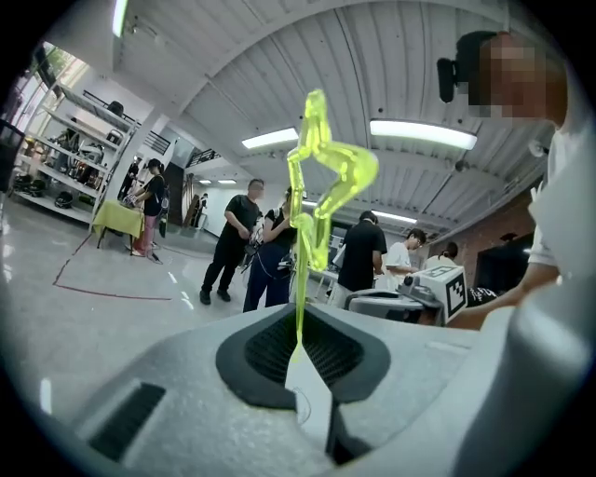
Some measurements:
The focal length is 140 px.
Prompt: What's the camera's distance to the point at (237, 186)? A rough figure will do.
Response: 4.8 meters

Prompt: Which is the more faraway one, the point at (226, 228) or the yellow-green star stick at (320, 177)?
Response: the yellow-green star stick at (320, 177)

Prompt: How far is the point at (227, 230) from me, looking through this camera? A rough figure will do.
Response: 1.6 meters

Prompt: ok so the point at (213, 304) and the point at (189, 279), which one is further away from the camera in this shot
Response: the point at (189, 279)

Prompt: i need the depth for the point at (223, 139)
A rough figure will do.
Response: 2.9 meters

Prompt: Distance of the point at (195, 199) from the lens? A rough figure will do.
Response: 4.6 meters

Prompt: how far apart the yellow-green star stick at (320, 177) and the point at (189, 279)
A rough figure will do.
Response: 3.7 meters

